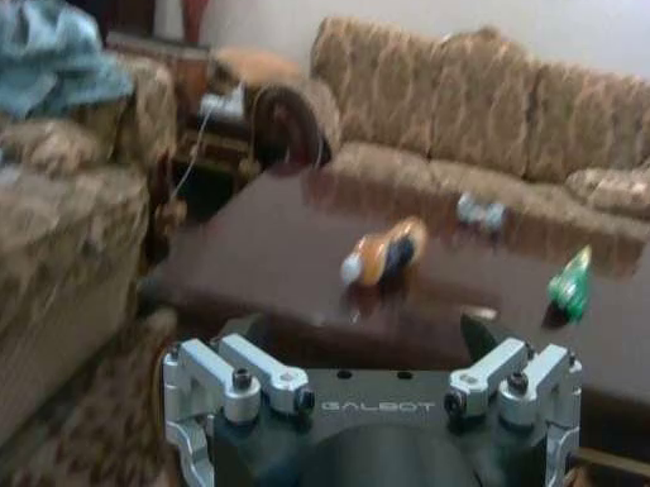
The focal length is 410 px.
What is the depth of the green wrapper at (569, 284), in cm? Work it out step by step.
Real size: about 7.6 cm
Endpoints: (549, 283), (588, 286)
Size in the image = sqrt((588 - 549)^2 + (286 - 283)^2) = 39 px
Distance = focal length * real size / size in the image = 410 * 7.6 / 39 = 79.9 cm
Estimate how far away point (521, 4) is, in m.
2.558
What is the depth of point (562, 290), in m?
0.816
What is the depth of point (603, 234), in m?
1.346
